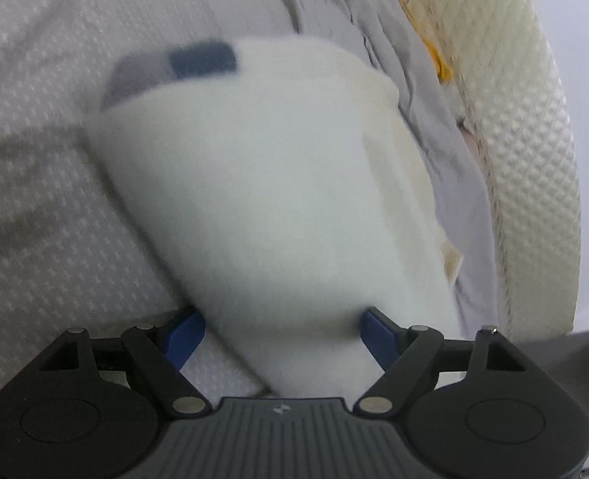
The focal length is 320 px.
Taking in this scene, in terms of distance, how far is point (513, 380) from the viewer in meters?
0.061

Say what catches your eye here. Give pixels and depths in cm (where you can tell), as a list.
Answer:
- grey crumpled sheet (424, 111): 59.9 cm
- patterned bedsheet (22, 192)
- cream quilted cover (529, 141): 81.1 cm
- white fleece garment (267, 209)

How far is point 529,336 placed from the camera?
1150 millimetres

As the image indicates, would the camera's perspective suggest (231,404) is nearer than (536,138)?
Yes

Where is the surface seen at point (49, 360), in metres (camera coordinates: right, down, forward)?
(-0.070, 0.034, 0.067)

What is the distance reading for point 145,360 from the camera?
7.6cm

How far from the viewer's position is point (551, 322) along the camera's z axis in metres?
1.070

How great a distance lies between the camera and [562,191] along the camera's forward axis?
830 millimetres

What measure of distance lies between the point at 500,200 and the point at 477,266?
35.0 centimetres

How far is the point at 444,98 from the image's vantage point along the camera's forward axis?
617 mm

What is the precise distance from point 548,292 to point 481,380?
140.1cm

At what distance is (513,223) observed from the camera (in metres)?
0.967

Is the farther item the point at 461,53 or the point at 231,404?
the point at 461,53

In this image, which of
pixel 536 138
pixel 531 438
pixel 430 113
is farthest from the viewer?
pixel 536 138

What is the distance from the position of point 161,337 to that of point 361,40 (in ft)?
1.756

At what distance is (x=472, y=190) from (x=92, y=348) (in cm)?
81.5

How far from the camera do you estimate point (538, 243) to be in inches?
37.55

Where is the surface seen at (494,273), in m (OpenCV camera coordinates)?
(0.579, 0.095, 0.799)
